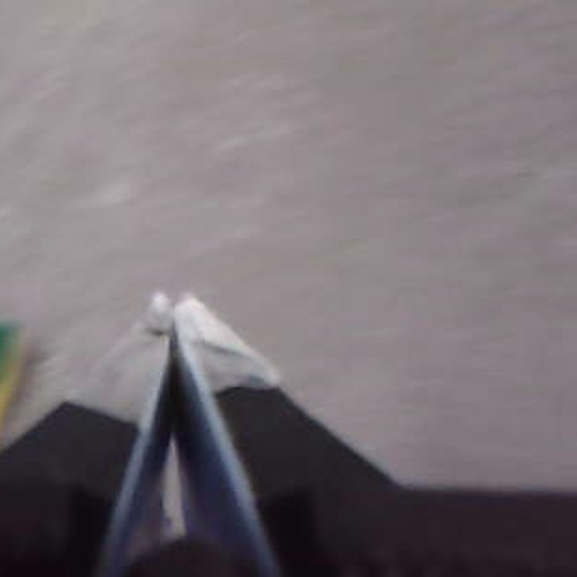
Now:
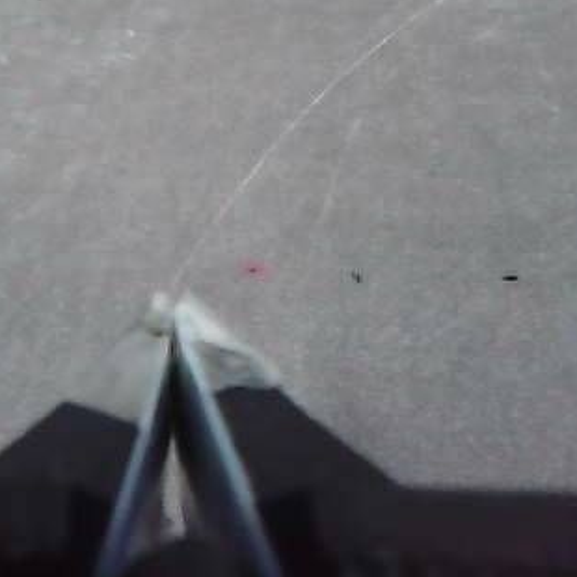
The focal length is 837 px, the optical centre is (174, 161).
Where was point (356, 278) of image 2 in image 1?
hidden
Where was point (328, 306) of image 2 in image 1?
hidden
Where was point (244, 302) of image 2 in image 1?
hidden
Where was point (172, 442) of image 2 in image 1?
on the gripper
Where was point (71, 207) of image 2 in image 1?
hidden
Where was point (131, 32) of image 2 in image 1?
[250, 201]
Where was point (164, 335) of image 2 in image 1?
on the gripper
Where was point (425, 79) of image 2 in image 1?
[521, 291]
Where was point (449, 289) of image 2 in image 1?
hidden
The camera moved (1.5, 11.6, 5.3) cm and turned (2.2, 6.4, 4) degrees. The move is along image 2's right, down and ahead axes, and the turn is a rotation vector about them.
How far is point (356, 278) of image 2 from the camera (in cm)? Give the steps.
In image 1: hidden, so can't triangulate
Depth by eye: about 30.2 cm
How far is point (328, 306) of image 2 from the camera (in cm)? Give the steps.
In image 1: hidden, so can't triangulate
Depth by eye: about 29.1 cm
